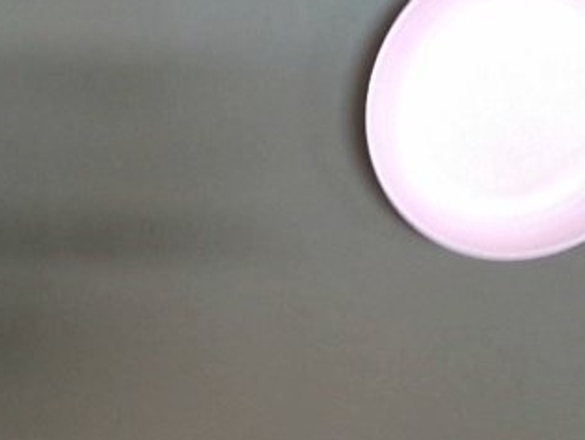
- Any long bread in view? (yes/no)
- No.
- Find a pink plate. Give the pixel, then the depth in mm.
- (530, 96), 480 millimeters
- Tell me the distance from the viewpoint to the spot at (228, 219). Use mm. Roughly is fine.
- Estimated at 503 millimeters.
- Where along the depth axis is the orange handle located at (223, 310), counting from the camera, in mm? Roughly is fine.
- I can't spot any orange handle.
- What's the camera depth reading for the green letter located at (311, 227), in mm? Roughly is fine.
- I'd need a view that shows the green letter, and this one doesn't.
- i need the depth for the spot at (250, 286)
Use mm. Roughly is fine.
- Looks like 518 millimeters.
